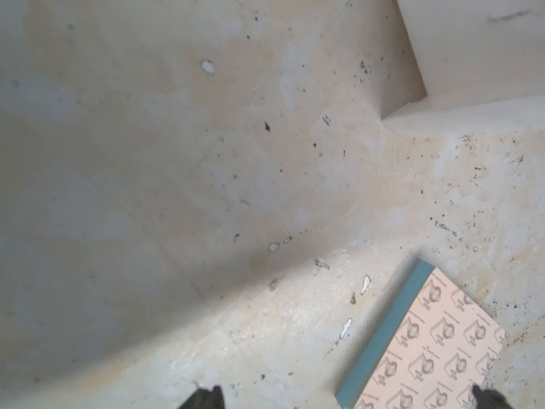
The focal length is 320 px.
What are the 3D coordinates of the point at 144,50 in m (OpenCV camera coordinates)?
(-0.037, -0.044, 0.109)

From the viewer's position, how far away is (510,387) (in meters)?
0.181

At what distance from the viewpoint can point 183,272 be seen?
0.397 feet

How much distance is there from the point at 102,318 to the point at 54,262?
2.2 centimetres

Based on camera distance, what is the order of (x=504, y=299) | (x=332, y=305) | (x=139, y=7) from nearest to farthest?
1. (x=139, y=7)
2. (x=332, y=305)
3. (x=504, y=299)

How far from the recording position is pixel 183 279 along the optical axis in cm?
12.1

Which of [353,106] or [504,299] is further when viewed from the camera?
[504,299]

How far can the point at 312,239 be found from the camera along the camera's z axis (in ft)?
0.429

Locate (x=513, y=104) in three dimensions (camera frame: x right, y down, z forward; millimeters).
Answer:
(62, -25, 73)

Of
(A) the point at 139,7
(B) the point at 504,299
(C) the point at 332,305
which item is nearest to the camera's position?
(A) the point at 139,7

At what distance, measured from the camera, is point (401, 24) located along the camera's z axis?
0.415 ft

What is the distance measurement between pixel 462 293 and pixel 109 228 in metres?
0.155

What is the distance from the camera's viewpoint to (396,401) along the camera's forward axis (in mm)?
147

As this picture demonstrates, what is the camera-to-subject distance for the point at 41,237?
111 millimetres

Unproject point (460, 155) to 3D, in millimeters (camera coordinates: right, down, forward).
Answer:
(93, -23, 144)

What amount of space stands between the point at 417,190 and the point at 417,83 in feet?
0.146

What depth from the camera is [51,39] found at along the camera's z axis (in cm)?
10.4

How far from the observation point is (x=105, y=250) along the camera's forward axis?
11.5 cm

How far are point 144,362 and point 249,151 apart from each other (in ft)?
0.261

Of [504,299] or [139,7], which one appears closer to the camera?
[139,7]

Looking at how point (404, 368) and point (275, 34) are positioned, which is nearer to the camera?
point (275, 34)

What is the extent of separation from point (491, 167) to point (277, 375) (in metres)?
0.143
